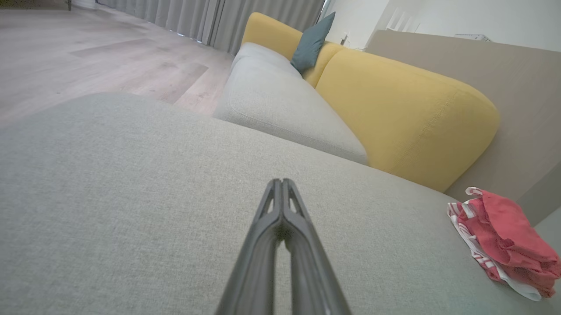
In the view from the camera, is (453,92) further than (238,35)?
No

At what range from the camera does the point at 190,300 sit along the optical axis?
0.556 feet

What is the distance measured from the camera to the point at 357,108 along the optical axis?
102.7 cm

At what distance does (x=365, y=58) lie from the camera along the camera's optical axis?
1163 millimetres

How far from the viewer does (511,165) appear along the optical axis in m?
0.672

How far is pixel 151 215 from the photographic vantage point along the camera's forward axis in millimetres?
210

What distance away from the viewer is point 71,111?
0.306 m

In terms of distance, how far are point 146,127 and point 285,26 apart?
9.312ft

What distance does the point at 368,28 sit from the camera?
1770 mm

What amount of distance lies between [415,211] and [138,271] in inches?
18.19

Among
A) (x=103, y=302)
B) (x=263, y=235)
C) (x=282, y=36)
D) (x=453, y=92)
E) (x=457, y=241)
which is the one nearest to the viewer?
(x=263, y=235)

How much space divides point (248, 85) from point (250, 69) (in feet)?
1.113

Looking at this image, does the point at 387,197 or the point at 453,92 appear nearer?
the point at 387,197

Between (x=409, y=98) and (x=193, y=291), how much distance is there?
85.3 cm

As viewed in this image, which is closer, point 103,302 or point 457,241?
point 103,302

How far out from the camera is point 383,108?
857 mm

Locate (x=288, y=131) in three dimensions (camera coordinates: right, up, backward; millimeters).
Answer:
(25, 113, -671)

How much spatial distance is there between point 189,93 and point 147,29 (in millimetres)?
1885

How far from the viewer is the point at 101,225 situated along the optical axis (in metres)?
0.185

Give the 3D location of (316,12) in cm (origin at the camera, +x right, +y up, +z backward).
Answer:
(55.6, 239.4, -324.4)

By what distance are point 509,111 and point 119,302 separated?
1.121 metres

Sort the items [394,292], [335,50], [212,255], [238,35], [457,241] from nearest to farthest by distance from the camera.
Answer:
[212,255] → [394,292] → [457,241] → [335,50] → [238,35]

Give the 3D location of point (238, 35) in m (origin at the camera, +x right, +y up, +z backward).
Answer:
(-0.653, 2.054, -3.294)
